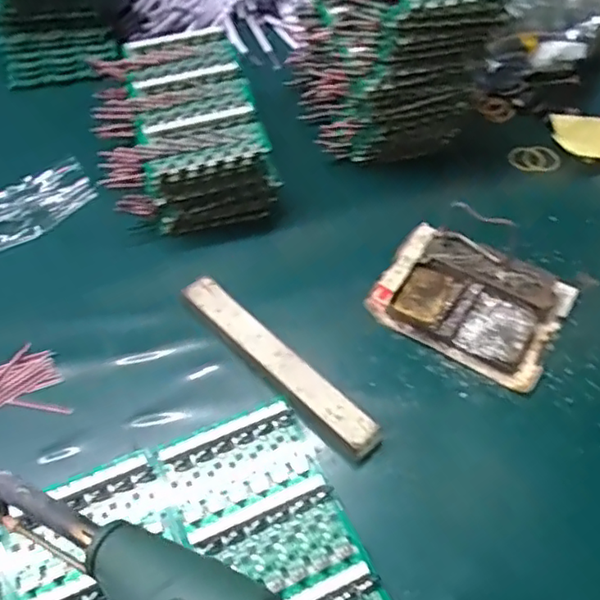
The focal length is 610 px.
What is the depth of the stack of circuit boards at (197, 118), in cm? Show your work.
Edges: (164, 35), (202, 230)
Physical span ≈ 19.5 cm
Span in the image = sqrt((202 - 164)^2 + (230 - 35)^2) = 199 px
Depth = focal length * physical span / span in the image = 610 * 19.5 / 199 = 59.8 cm
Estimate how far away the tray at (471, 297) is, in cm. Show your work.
Edges: (372, 287), (543, 374)
Physical span ≈ 16.1 cm
Span in the image = sqrt((543 - 372)^2 + (374 - 287)^2) = 192 px
Depth = focal length * physical span / span in the image = 610 * 16.1 / 192 = 51.2 cm
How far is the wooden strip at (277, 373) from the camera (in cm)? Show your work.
Edges: (185, 287), (372, 451)
Physical span ≈ 19.4 cm
Span in the image = sqrt((372 - 185)^2 + (451 - 287)^2) = 249 px
Depth = focal length * physical span / span in the image = 610 * 19.4 / 249 = 47.5 cm
